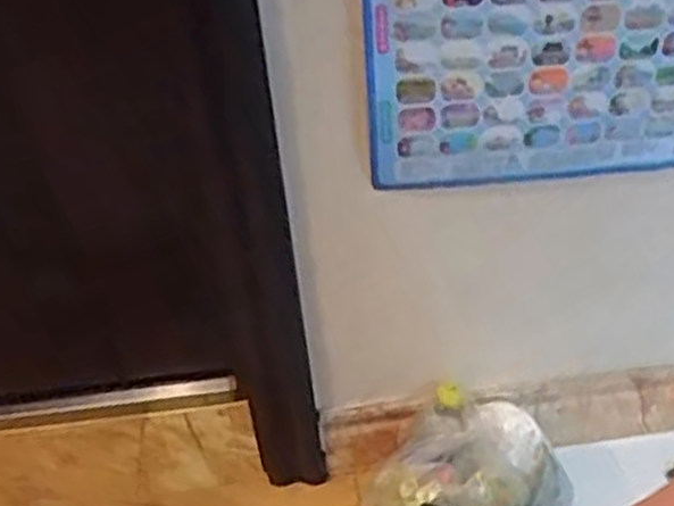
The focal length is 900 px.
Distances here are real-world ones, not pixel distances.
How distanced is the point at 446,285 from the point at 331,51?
1.000ft

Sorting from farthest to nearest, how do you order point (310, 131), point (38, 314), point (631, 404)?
point (38, 314) → point (631, 404) → point (310, 131)

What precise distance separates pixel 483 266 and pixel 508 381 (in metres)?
0.206

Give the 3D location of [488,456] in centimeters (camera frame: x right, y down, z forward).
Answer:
(18.5, 25.0, 107.3)

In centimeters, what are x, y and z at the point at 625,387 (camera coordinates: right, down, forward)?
(41.0, 18.9, 122.8)

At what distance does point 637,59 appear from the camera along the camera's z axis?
90.7cm

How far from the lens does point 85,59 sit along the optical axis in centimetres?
134.3

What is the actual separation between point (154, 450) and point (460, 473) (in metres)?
0.524

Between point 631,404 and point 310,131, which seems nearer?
point 310,131

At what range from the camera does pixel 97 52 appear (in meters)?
1.361

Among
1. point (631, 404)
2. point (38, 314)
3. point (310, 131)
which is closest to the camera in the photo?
point (310, 131)

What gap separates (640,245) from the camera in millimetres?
1117

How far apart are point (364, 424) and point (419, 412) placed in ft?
0.256

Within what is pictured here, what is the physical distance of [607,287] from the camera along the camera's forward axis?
3.740 feet

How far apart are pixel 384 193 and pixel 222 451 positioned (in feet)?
1.772

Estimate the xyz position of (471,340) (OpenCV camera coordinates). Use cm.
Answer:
(17.3, 11.2, 113.8)

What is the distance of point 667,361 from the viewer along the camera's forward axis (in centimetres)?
121.8

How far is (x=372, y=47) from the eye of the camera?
2.899ft

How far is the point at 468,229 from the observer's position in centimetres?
103.5

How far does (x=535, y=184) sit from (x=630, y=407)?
0.426 metres

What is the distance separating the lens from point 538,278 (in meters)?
1.105
